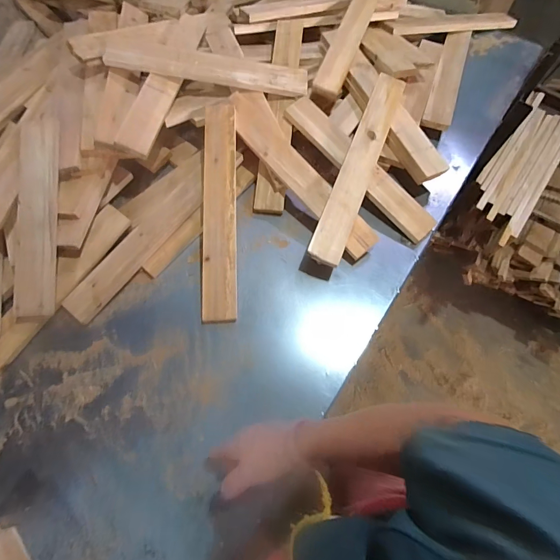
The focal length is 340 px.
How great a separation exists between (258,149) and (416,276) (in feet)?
3.58

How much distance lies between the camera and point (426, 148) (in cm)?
80.7

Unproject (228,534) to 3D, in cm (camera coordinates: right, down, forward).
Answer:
(-8.5, 41.3, 58.9)

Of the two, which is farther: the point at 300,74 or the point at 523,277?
the point at 523,277

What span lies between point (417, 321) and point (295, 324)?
990 mm

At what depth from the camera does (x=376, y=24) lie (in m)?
0.98

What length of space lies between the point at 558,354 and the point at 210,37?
1.73m

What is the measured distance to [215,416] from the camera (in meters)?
0.65

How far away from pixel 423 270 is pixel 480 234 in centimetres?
34.3

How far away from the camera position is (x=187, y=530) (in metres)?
0.59

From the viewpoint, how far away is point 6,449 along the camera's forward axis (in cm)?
64.3

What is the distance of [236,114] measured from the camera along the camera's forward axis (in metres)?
0.77

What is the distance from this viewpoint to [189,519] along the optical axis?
596 millimetres

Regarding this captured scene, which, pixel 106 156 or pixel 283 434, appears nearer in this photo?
pixel 283 434

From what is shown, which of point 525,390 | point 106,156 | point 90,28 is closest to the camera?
point 106,156

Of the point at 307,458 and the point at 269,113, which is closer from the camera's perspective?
the point at 307,458

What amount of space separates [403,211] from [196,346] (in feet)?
1.80

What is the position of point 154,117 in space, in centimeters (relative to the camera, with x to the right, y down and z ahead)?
(-28.8, -37.3, 75.1)

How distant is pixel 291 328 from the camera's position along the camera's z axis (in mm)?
701

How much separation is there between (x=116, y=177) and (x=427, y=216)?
746 millimetres

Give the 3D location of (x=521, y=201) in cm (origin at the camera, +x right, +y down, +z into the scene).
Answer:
(71.9, -23.7, 102.4)

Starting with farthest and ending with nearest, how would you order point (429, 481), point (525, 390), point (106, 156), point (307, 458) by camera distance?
1. point (525, 390)
2. point (106, 156)
3. point (307, 458)
4. point (429, 481)

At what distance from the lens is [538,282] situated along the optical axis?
1.27m
